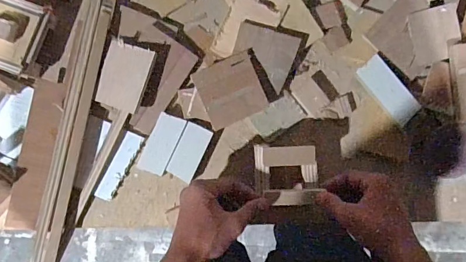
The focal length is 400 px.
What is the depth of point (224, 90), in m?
0.528
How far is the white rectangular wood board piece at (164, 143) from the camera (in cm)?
54.5
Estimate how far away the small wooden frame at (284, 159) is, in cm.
51.1
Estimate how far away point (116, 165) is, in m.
0.548
